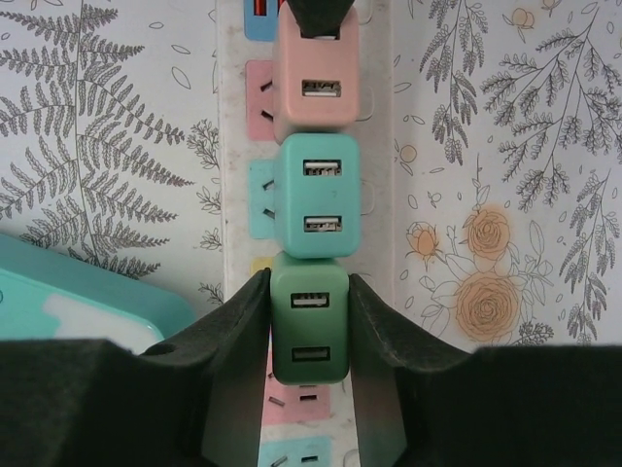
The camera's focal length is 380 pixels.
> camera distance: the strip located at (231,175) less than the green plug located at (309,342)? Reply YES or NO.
NO
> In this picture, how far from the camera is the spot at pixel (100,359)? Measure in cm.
3.4 centimeters
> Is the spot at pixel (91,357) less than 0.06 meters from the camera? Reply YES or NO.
YES
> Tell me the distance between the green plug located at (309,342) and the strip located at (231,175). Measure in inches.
3.2 inches
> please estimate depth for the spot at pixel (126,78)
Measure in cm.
18.1 centimeters
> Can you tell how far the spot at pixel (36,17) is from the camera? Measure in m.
0.174 meters
